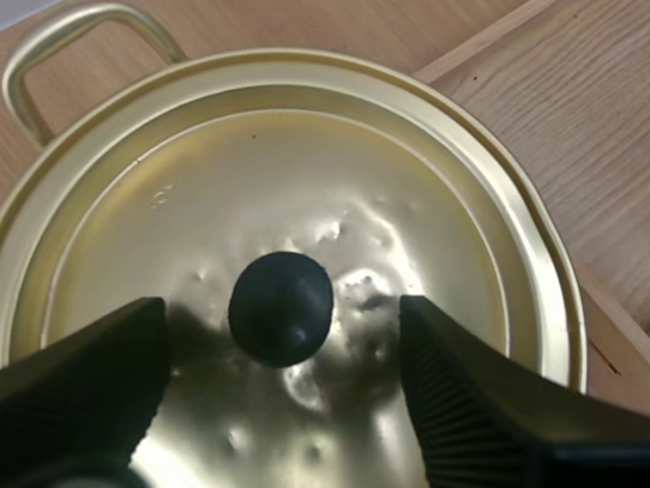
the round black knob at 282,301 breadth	0.02 m
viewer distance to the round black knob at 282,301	0.10 m
